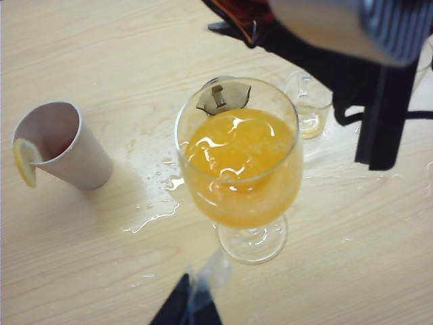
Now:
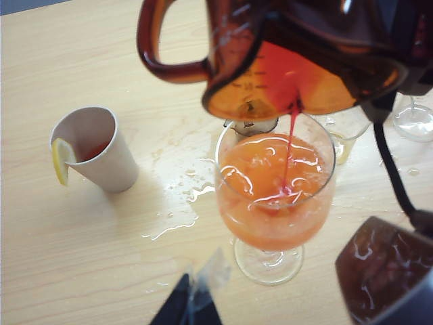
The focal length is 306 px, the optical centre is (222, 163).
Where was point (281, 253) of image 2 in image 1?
[265, 230]
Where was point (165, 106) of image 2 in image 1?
[134, 95]
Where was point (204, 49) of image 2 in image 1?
[169, 31]
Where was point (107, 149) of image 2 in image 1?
[72, 144]
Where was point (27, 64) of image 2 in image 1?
out of view
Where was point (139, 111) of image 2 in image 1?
[107, 103]
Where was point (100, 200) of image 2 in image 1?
[75, 198]
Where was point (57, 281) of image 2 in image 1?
[40, 286]
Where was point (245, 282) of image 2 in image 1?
[231, 263]
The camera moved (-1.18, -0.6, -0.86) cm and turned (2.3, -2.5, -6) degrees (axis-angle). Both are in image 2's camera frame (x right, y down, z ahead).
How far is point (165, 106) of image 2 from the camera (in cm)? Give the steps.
Same point in image 1: (134, 95)
Lens distortion: small
With the camera's turn undone = (134, 95) rotated by (-2.3, 2.5, 6) degrees = (156, 100)
Shift in x = 156 - 165 = -9 px, too small to triangulate
Estimated depth ≈ 46.1 cm
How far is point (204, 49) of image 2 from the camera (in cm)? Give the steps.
Same point in image 1: (169, 31)
Lens distortion: small
With the camera's turn undone = (169, 31) rotated by (-2.3, 2.5, 6) degrees = (196, 42)
Shift in x = 196 - 204 = -8 px, too small to triangulate
Estimated depth ≈ 51.8 cm
